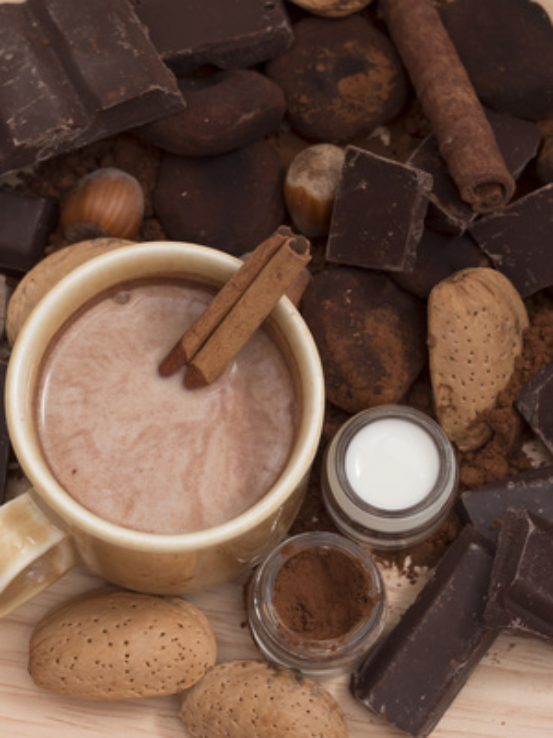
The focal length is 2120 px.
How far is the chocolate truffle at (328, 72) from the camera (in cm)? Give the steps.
Endpoints: (266, 74), (405, 74)
Physical size ≈ 3.4 cm
Apparent size = 405 - 266 = 139 px
Distance from the camera = focal length · physical size / apparent size = 2120 · 3.4 / 139 = 51.9 cm
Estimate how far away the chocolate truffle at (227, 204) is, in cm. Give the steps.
Endpoints: (154, 197), (283, 197)
Physical size ≈ 3.1 cm
Apparent size = 283 - 154 = 129 px
Distance from the camera = focal length · physical size / apparent size = 2120 · 3.1 / 129 = 50.9 cm
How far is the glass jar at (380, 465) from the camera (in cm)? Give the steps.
Endpoints: (387, 404), (387, 550)
Physical size ≈ 3.4 cm
Apparent size = 550 - 404 = 146 px
Distance from the camera = focal length · physical size / apparent size = 2120 · 3.4 / 146 = 49.4 cm
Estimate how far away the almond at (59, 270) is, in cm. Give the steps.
Endpoints: (7, 342), (127, 240)
Physical size ≈ 3.7 cm
Apparent size = √((127 - 7)² + (342 - 240)²) = 157 px
Distance from the camera = focal length · physical size / apparent size = 2120 · 3.7 / 157 = 50.0 cm
